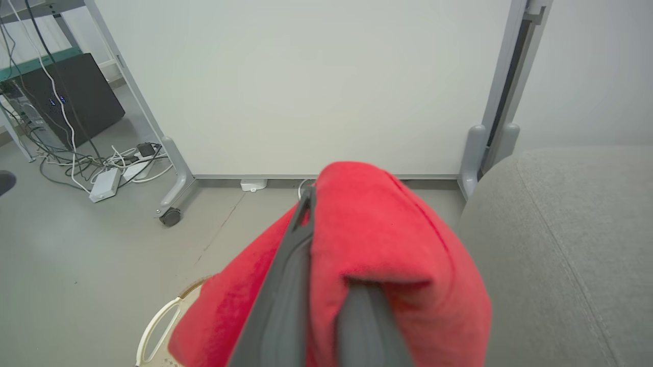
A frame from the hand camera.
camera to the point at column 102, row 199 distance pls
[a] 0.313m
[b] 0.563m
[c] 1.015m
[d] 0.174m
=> c
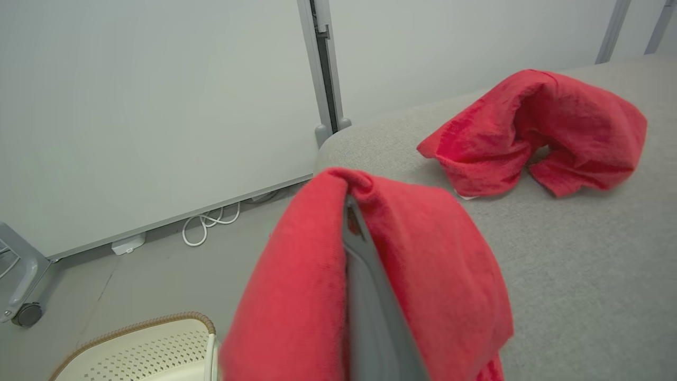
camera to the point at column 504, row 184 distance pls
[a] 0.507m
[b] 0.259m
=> b
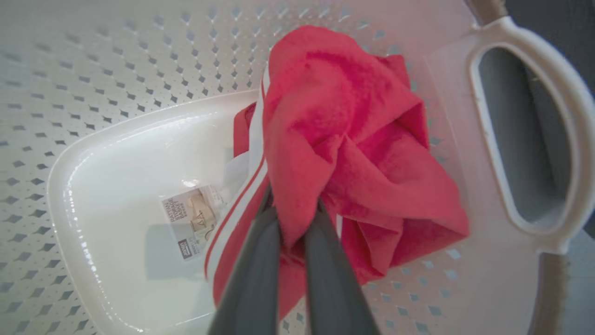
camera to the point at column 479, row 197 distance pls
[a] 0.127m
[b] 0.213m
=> a
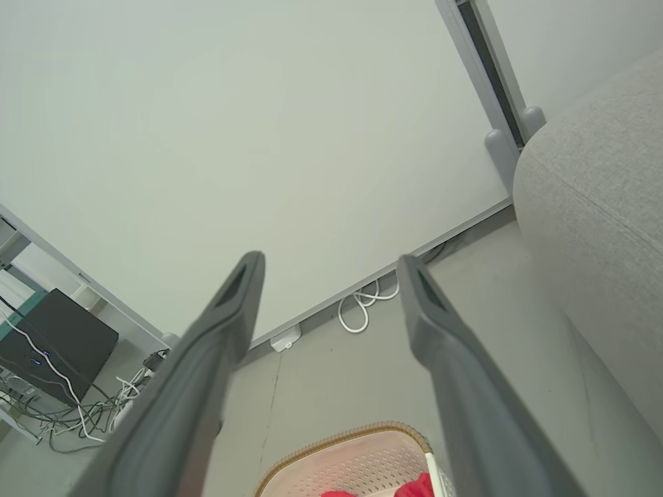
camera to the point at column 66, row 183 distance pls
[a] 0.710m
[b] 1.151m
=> a
